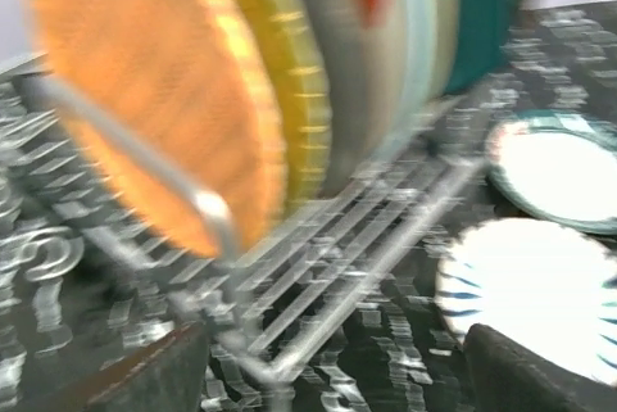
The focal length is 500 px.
**Question:** Pushing it away from the image centre, which direction does the orange plate located at (146,32) go: right or left?
A) right B) left
**Answer:** B

**Question:** Which side border of the image, right or left, has less space between it and the orange plate located at (146,32)?
A) right B) left
**Answer:** B

